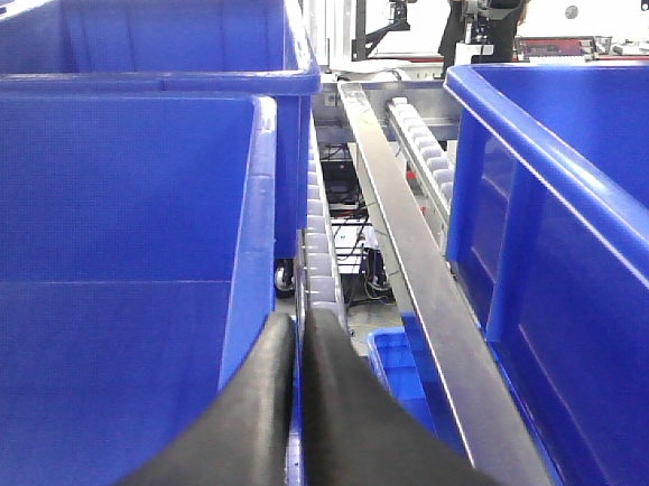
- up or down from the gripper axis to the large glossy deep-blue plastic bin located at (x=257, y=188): down
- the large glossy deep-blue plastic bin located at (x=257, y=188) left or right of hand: left
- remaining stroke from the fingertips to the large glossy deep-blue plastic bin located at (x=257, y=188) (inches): 6.4
